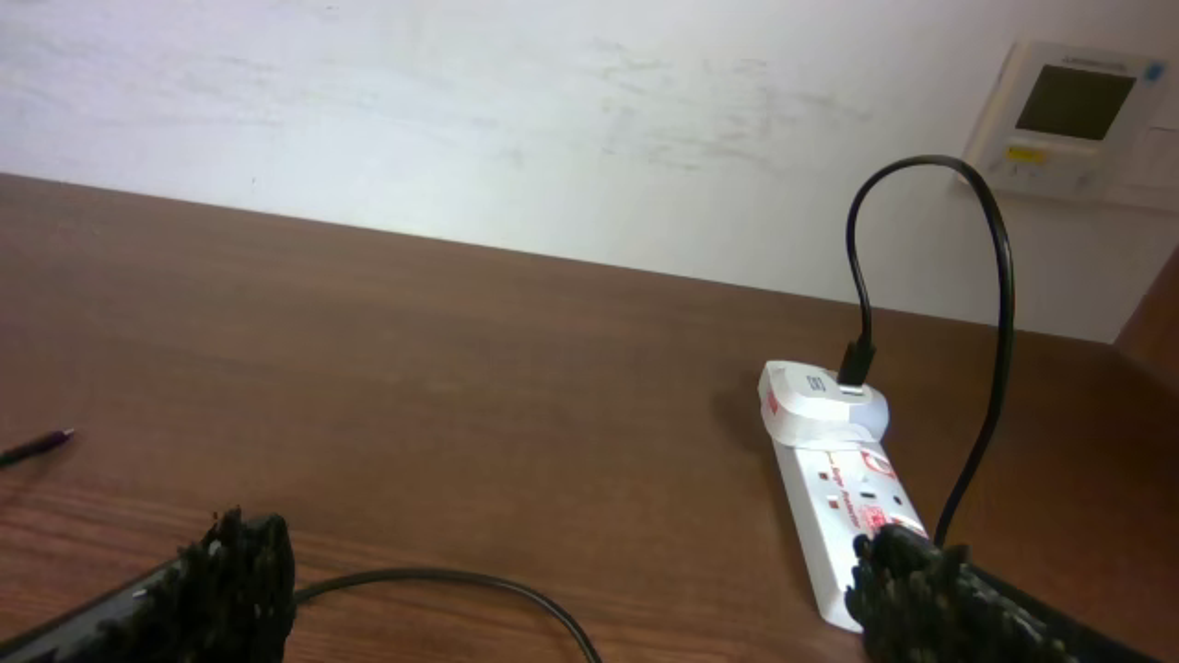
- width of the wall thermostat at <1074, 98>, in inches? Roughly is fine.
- 5 inches
